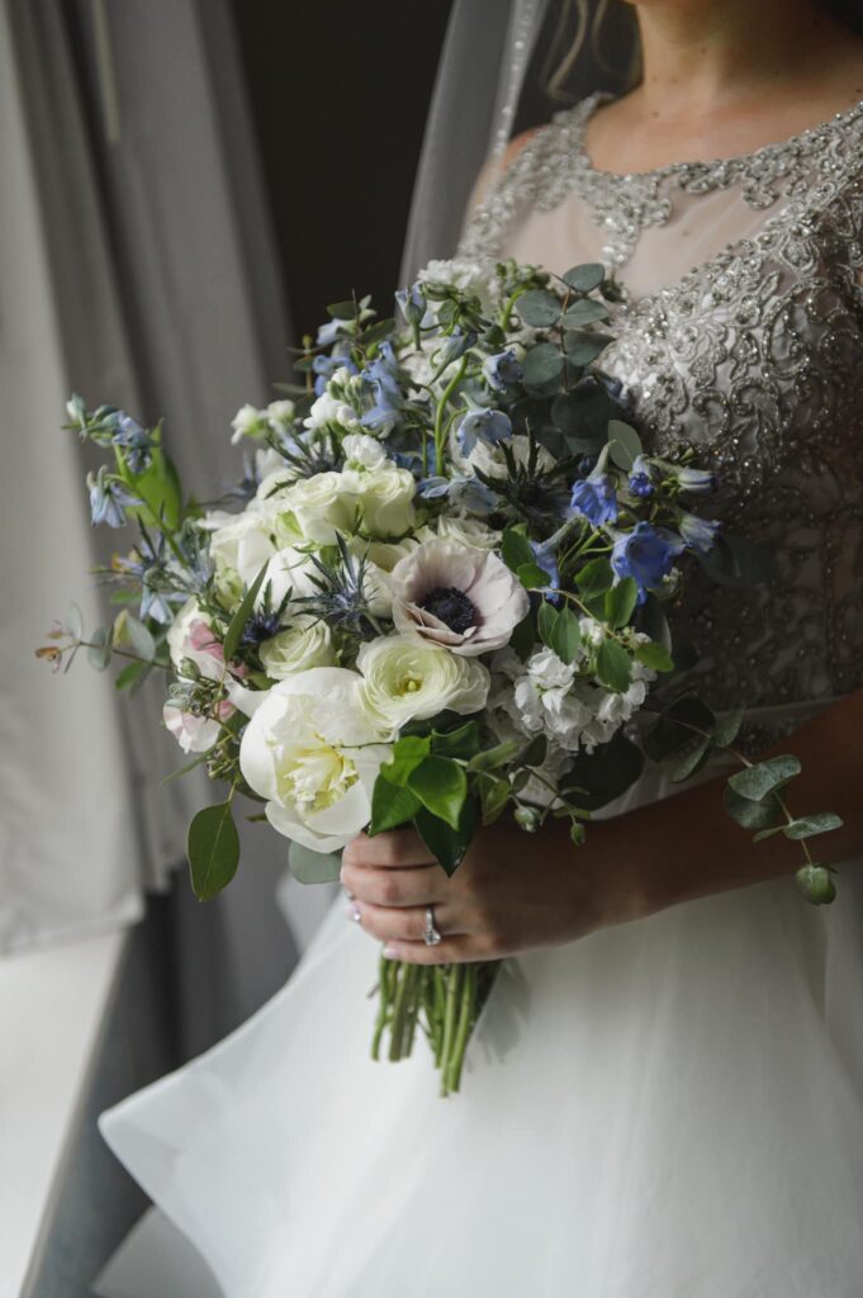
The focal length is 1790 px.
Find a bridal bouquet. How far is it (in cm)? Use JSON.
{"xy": [422, 600], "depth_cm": 95.7}
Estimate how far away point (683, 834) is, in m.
1.078
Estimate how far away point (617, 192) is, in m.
1.255
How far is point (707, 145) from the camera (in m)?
1.235
